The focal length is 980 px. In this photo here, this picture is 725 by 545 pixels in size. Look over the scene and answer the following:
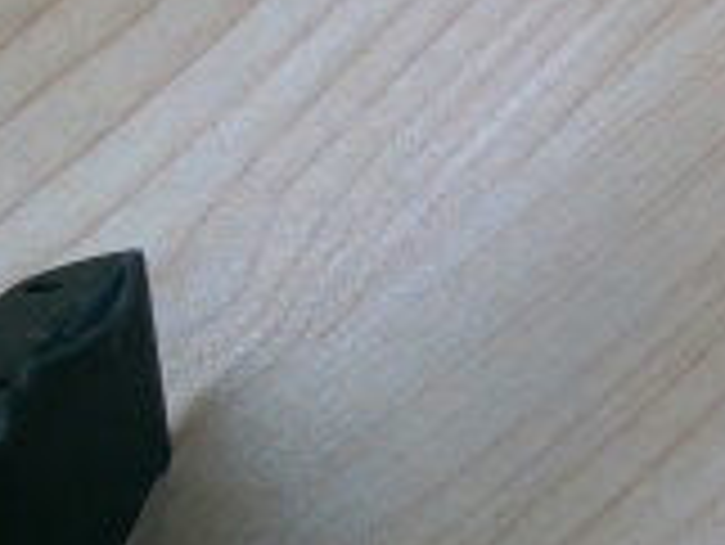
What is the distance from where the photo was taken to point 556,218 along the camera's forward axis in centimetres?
11.2

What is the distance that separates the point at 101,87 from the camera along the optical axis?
127mm

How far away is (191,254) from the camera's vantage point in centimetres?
11.4

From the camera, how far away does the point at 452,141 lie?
118 mm

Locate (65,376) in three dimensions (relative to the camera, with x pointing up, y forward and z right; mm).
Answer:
(-8, 77, -22)

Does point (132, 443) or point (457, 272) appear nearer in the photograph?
point (132, 443)

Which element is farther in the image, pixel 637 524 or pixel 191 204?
pixel 191 204

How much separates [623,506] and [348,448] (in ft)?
0.095

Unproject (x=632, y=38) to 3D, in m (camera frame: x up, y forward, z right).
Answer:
(0.030, 0.123, 0.034)

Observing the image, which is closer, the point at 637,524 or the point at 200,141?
the point at 637,524

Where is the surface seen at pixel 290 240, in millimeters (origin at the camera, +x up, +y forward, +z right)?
(3, 114, -8)

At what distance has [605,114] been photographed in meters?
0.118

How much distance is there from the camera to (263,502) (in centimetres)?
10.0

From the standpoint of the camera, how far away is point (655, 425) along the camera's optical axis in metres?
0.099

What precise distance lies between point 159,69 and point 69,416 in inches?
2.43

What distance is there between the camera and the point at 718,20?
12.3cm

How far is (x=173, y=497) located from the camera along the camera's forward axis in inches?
3.99

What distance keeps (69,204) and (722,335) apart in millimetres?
76

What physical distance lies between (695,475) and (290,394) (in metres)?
0.043

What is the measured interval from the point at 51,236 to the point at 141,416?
36 millimetres
